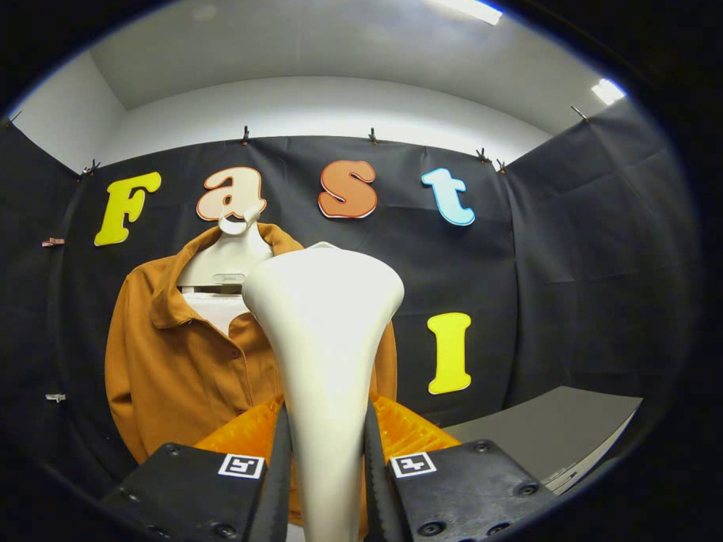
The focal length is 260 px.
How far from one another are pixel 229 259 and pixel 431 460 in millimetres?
347

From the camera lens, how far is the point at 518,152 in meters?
1.303

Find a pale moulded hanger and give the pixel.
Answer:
(228, 262)

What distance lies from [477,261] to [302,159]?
2.553 feet

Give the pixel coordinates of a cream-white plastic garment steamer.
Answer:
[323,337]

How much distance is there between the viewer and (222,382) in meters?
0.254

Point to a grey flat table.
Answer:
[553, 432]

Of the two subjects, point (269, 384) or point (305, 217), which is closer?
point (269, 384)

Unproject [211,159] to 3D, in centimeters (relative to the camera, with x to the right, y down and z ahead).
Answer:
(-52.0, -47.7, 74.1)

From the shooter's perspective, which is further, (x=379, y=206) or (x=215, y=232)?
(x=379, y=206)

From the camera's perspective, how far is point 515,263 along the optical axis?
0.985 m

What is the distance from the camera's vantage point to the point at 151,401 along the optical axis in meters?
0.214

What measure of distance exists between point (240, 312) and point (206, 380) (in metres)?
0.112

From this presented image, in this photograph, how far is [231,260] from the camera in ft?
1.061

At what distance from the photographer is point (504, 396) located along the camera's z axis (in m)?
0.850

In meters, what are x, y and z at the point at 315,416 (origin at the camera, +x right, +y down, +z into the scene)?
(-0.019, 0.075, 0.099)

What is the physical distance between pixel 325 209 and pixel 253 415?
0.786m

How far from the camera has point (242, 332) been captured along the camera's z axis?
0.276 m

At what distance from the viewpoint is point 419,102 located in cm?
120.9

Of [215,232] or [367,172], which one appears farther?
[367,172]
